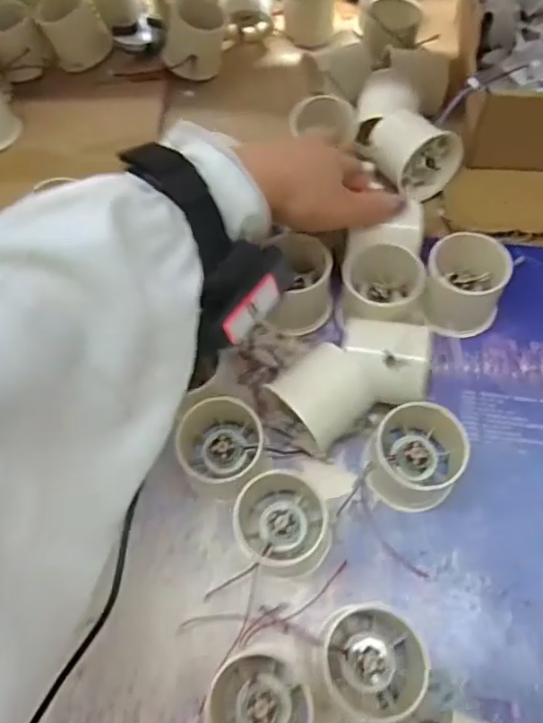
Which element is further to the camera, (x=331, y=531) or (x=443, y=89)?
(x=443, y=89)

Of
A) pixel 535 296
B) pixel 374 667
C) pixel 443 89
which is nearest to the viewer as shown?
pixel 374 667

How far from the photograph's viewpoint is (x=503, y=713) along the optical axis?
31.8 centimetres

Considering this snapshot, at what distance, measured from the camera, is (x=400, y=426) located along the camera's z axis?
37.1cm

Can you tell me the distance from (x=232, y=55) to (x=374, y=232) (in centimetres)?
28.3

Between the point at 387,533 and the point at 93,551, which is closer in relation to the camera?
the point at 93,551

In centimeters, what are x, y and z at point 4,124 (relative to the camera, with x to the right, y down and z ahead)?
(-24.4, -21.7, 51.9)

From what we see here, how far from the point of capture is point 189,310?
269 mm

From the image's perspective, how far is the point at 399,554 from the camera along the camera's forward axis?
0.352 m

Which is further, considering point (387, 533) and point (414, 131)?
point (414, 131)

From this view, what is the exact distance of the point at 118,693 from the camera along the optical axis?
327 mm

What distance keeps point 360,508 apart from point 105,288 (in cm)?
21.4

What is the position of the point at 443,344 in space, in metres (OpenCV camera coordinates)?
(0.120, -0.012, 0.409)

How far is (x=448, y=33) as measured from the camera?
22.48 inches

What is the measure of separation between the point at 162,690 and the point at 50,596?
0.116 metres

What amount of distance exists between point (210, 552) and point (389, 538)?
0.357ft

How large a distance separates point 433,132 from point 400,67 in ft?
0.264

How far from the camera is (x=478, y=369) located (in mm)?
399

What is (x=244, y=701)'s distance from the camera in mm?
306

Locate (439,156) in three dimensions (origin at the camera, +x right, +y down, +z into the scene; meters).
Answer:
(0.130, -0.159, 0.447)

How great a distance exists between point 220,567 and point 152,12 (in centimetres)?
53.1

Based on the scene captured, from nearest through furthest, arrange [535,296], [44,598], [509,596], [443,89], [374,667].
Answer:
[44,598], [374,667], [509,596], [535,296], [443,89]

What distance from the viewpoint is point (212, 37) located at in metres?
0.528
